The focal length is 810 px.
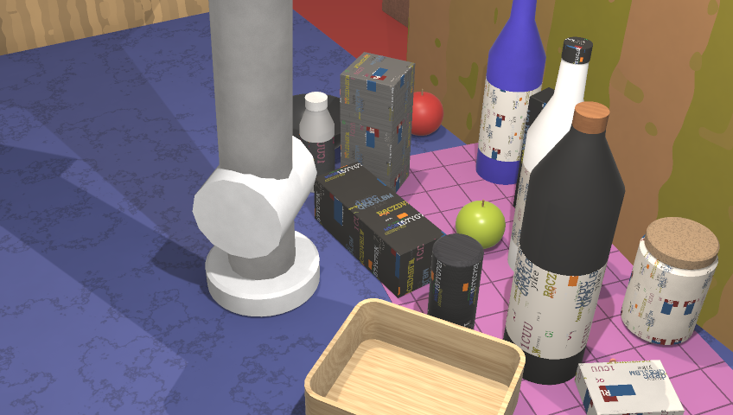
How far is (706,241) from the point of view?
0.857 meters

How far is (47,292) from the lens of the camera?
968 mm

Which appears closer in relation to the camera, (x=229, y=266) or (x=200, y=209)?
(x=200, y=209)

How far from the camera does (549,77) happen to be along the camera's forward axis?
1562mm

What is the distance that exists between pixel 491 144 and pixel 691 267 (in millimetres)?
366

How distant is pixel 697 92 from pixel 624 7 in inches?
7.65

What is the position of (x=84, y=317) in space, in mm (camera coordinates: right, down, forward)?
(-327, 128, 935)

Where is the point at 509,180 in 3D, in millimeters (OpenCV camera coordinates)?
(205, -39, 1155)

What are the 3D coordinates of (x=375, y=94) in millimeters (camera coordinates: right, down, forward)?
(12, -144, 1032)

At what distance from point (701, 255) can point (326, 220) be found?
459 millimetres

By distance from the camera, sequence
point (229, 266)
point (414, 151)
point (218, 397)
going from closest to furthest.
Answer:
point (218, 397) → point (229, 266) → point (414, 151)

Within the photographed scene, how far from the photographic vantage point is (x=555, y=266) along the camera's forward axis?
2.517 feet

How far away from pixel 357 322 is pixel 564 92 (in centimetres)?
33.2

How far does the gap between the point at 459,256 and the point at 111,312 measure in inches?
16.41

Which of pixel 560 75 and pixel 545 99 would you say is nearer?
pixel 560 75

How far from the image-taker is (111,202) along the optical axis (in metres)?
1.114

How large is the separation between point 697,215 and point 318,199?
67.8 centimetres

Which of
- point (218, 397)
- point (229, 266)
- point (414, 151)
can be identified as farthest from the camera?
point (414, 151)

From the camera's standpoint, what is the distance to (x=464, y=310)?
855 millimetres

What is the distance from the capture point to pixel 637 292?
0.892m

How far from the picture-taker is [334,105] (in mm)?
1263

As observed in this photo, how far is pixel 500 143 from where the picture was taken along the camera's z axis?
3.679 feet
